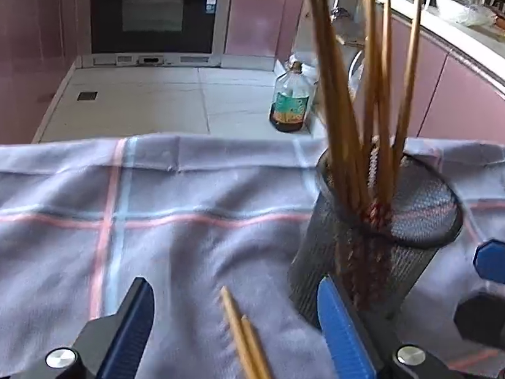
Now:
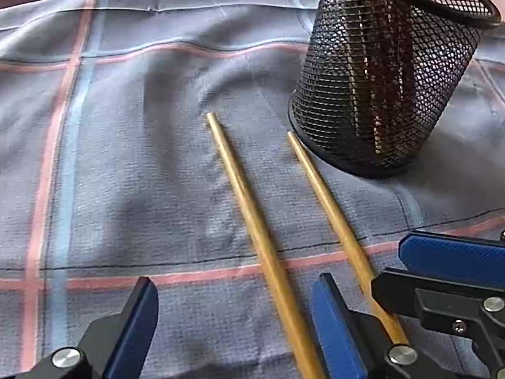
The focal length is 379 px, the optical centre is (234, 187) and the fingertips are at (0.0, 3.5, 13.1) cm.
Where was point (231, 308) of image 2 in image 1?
out of view
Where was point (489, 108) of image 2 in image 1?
[465, 254]
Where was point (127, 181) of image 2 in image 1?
[159, 348]
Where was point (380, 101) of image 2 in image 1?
[360, 284]
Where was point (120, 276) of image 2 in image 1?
out of view
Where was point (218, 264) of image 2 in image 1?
out of view
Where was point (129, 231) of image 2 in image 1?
out of view
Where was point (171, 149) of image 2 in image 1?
[192, 319]
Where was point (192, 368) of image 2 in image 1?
out of view
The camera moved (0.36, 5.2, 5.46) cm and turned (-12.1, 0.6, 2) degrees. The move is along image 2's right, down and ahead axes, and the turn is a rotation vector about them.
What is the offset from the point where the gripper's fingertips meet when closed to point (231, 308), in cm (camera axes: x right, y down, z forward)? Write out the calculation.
Match in image 1: out of view, so can't triangulate
Estimated depth ≈ 13.4 cm
Right of the camera = (x − centre x) × depth ÷ focal length = (231 − 234) × 13.4 ÷ 379 = -0.1 cm
Down from the camera = (y − centre y) × depth ÷ focal length = (308 − 187) × 13.4 ÷ 379 = 4.3 cm
From the fingertips = (right, down, depth) − fingertips = (-0.1, 4.3, 13.4) − (0.0, 3.5, 13.1) = (-0.1, 0.8, 0.3) cm
If I closed now, would that point be between the fingertips? maybe
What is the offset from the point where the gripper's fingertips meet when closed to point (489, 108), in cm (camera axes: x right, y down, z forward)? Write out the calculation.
Match in image 1: (465, 254)
Lens distortion: too large to triangulate
Estimated depth ≈ 24.4 cm
Right of the camera ≈ 20.1 cm
Down from the camera ≈ -6.2 cm
From the fingertips = (right, down, depth) − fingertips = (20.1, -6.2, 24.4) − (0.0, 3.5, 13.1) = (20.1, -9.7, 11.3) cm
If I closed now, would that point be between the fingertips? no
